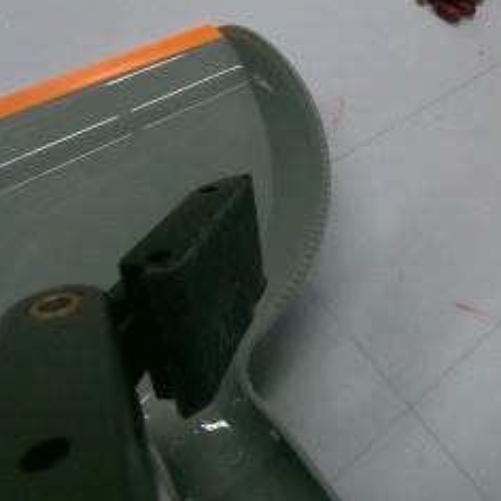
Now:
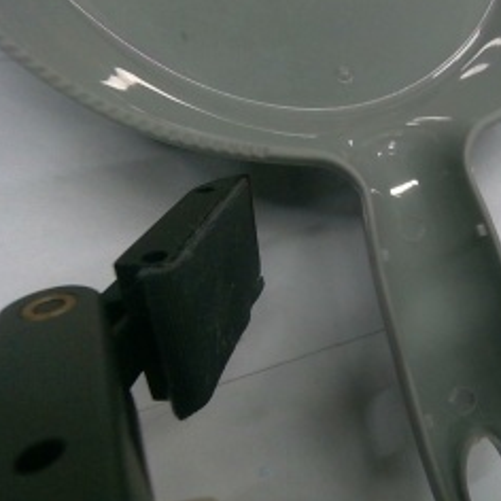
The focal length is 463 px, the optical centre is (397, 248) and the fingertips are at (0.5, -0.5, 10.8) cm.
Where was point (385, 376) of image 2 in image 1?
out of view
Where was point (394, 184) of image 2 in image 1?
[209, 422]
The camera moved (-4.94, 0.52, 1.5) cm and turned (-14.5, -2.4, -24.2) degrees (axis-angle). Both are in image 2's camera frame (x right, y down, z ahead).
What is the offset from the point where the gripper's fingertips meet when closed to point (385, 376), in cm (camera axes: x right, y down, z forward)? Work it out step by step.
In image 1: out of view, so can't triangulate
Estimated depth ≈ 12.5 cm
Right of the camera = (x - centre x) × depth / focal length = (385 - 397) × 12.5 / 463 = -0.3 cm
Down from the camera = (y - centre y) × depth / focal length = (376 - 248) × 12.5 / 463 = 3.5 cm
Offset = (right, down, depth) - fingertips = (-0.3, 3.5, 12.5) - (0.5, -0.5, 10.8) = (-0.8, 4.0, 1.7) cm
Is that point where the fingertips would close? no
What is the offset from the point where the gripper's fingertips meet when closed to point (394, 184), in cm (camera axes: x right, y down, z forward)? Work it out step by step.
In image 1: (209, 422)
Lens distortion: small
Without the rotation = (209, 422) rotated by (14.5, 2.4, 24.2) degrees = (210, 217)
Parallax in x = 210 - 394 = -184 px
Pixels from centre = 210 - 397 = -187 px
Depth = (focal length × move right - pixels from centre × move ahead) / parallax = (463 × (-4.94) - (-187) × 1.5) / (-184) = (-2287.22 - (-280.5)) / (-184) = -2006.72 / (-184) = 10.9 cm
Right of the camera = (x - centre x) × depth / focal length = (394 - 397) × 10.9 / 463 = -0.1 cm
Down from the camera = (y - centre y) × depth / focal length = (184 - 248) × 10.9 / 463 = -1.5 cm
Offset = (right, down, depth) - fingertips = (-0.1, -1.5, 10.9) - (0.5, -0.5, 10.8) = (-0.6, -1.0, 0.1) cm
Is that point where the fingertips would close? yes
